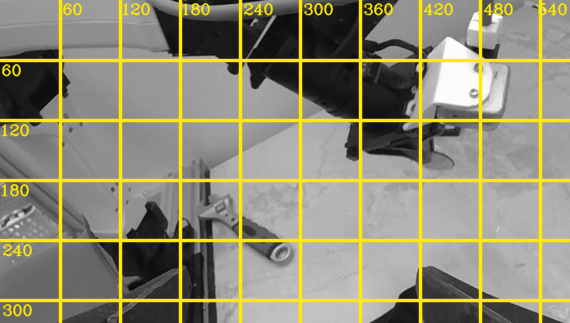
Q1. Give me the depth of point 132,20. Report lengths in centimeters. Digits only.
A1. 30.8

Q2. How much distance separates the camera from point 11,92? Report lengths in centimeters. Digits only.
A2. 39.2

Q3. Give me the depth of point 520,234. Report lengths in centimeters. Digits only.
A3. 45.0

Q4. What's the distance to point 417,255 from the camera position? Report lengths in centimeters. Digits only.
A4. 49.4

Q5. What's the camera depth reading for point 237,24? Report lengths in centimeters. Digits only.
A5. 28.2

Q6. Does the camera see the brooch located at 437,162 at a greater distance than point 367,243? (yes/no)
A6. no

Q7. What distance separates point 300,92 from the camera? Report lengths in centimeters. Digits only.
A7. 32.6

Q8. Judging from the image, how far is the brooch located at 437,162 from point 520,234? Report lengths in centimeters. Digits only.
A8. 13.4

